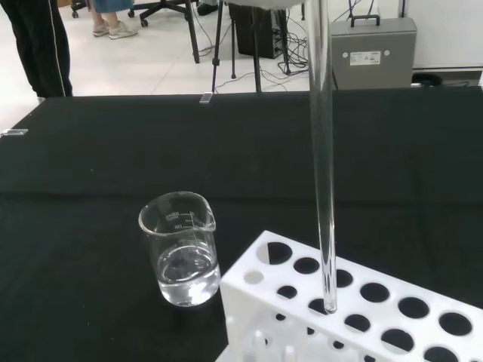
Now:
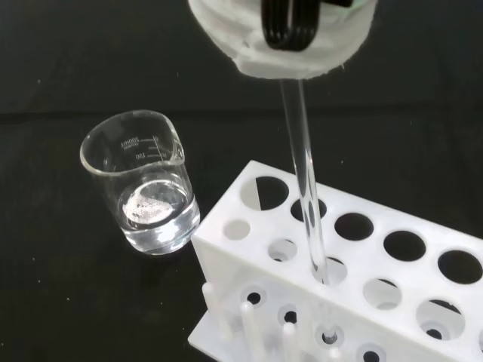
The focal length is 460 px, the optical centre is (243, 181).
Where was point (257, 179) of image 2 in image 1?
[269, 243]
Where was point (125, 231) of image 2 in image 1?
[161, 284]
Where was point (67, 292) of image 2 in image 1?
[111, 333]
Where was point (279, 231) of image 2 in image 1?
[285, 280]
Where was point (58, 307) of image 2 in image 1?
[103, 344]
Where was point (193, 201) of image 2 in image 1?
[216, 266]
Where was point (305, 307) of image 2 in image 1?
[302, 340]
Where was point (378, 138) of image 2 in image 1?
[365, 225]
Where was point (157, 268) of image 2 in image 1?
[184, 317]
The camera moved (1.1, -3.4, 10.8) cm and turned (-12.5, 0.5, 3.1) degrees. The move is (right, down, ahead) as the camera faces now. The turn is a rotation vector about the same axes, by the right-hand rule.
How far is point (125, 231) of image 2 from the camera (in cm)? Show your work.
In image 1: (161, 284)
Lens distortion: small
Corrected for the turn = (161, 284) rotated by (12.5, -0.5, -3.1) degrees = (162, 186)
Parallax in y = 186 - 231 = -45 px
Pixels from centre = 186 - 181 = 5 px
Depth = (focal length · move down - pixels from centre · move ahead) / parallax = (460 · (-3.4) - 5 · 10.8) / (-45) = (-1564 - 54) / (-45) = -1618 / (-45) = 36.0 cm
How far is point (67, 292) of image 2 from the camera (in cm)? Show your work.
In image 1: (111, 333)
Lens distortion: small
Corrected for the turn = (111, 333) rotated by (12.5, -0.5, -3.1) degrees = (118, 234)
Parallax in y = 234 - 292 = -58 px
Pixels from centre = 234 - 181 = 53 px
Depth = (focal length · move down - pixels from centre · move ahead) / parallax = (460 · (-3.4) - 53 · 10.8) / (-58) = (-1564 - 572.4) / (-58) = -2136.4 / (-58) = 36.8 cm
